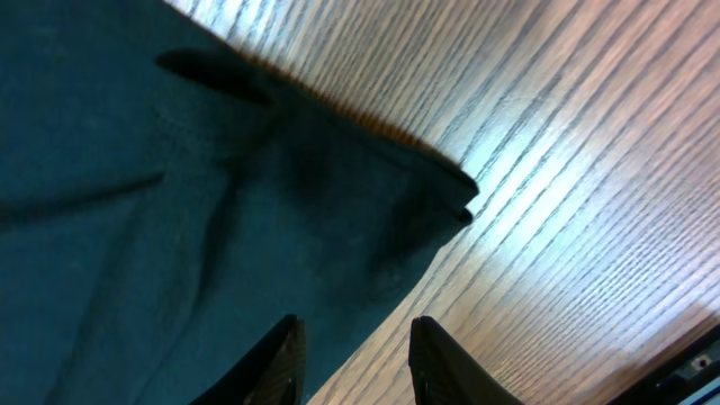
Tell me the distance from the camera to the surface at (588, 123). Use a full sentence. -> Relative to the camera, the surface at (588, 123) sits at a depth of 149 mm.
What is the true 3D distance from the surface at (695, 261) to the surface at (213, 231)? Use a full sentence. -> The real-world distance between the surface at (695, 261) and the surface at (213, 231) is approximately 237 mm.
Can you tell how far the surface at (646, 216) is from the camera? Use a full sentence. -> The surface at (646, 216) has a depth from the camera of 169 mm.
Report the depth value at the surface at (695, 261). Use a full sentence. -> From where the picture was taken, the surface at (695, 261) is about 182 mm away.
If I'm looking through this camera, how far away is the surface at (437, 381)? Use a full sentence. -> In this image, the depth of the surface at (437, 381) is roughly 72 mm.
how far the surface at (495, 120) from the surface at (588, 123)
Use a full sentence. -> The distance of the surface at (495, 120) from the surface at (588, 123) is about 39 mm.
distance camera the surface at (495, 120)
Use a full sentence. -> Along the camera's viewing axis, the surface at (495, 120) is 147 mm out.
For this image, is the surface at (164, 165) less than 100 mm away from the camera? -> No
